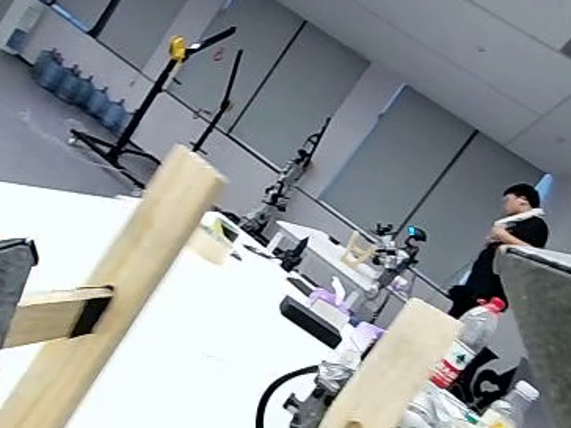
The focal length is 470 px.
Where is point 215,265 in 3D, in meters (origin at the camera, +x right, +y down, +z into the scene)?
(-0.152, 0.113, 1.026)

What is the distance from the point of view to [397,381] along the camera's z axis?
0.254 m

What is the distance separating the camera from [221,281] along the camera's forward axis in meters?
0.968

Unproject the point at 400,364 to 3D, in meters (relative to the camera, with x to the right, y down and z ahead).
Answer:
(0.063, 0.082, 0.256)

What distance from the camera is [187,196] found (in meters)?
0.270

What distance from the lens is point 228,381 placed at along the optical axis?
606 millimetres

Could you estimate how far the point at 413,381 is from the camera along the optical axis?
252mm

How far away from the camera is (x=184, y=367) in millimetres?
569

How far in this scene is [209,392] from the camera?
0.552 metres

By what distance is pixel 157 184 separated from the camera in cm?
27.4

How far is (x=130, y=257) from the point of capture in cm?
27.5

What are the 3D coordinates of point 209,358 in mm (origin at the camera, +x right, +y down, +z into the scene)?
(-103, 195, 630)

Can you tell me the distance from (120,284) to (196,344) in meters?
0.392
